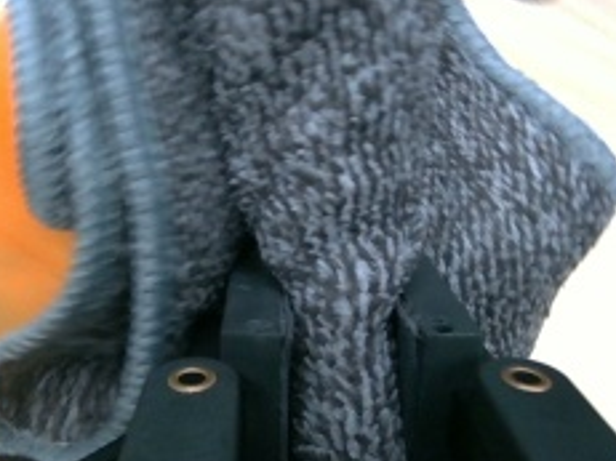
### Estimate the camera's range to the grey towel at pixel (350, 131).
I'd say 8.0 cm.

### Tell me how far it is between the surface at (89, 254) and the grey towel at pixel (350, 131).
It comes to 4.2 cm.

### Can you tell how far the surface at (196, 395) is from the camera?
6.5 cm or so.

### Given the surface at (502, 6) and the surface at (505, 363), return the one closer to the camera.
The surface at (505, 363), it seems.

